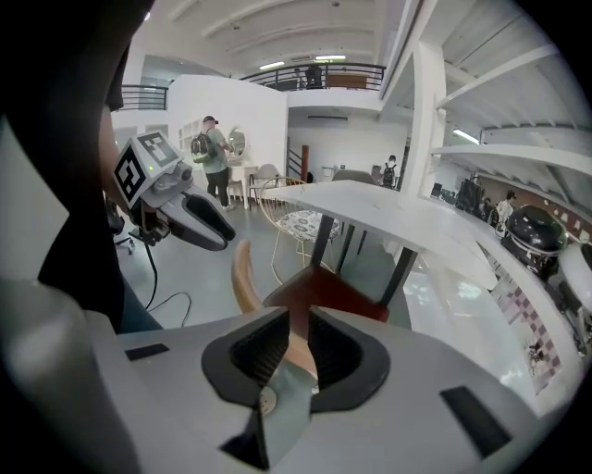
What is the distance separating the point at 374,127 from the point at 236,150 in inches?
150.61

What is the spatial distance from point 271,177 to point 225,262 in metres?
1.895

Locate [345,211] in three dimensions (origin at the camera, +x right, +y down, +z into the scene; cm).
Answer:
(12.2, -6.6, 34.3)

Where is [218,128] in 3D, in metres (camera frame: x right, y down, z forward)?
(-1.595, -2.197, 2.146)

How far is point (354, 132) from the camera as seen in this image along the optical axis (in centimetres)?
335.5

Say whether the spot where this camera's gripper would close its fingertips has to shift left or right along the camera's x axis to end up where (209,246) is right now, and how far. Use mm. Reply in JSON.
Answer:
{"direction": "left", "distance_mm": 109}

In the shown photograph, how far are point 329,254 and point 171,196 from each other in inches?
56.04

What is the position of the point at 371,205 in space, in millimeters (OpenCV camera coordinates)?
(235, -103, 409)

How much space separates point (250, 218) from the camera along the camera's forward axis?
83.59 inches

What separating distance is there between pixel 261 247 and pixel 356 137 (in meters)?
4.216

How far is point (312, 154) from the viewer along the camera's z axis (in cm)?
401.3

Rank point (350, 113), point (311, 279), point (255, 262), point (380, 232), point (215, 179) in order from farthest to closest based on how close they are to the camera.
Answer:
point (350, 113), point (215, 179), point (255, 262), point (311, 279), point (380, 232)

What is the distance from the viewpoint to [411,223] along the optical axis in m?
0.302

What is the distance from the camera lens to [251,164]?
96.23 inches

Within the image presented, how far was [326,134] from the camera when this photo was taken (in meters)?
3.585

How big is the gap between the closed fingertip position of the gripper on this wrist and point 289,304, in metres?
0.451

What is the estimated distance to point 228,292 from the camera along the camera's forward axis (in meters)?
0.923

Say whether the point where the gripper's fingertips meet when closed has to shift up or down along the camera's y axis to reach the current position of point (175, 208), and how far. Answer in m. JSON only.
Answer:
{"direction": "up", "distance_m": 0.089}

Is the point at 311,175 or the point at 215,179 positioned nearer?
the point at 215,179

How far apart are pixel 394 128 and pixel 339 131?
166.3 cm

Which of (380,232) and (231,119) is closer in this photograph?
(380,232)

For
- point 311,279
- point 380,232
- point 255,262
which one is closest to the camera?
point 380,232

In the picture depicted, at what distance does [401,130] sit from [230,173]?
476.5cm

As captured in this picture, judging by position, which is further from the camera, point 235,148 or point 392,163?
point 392,163

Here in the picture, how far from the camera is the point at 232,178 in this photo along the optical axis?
91.23 inches

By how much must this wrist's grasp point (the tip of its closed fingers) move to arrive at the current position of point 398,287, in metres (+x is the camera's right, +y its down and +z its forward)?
(0.357, 0.123, 0.301)

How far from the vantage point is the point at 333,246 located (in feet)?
5.155
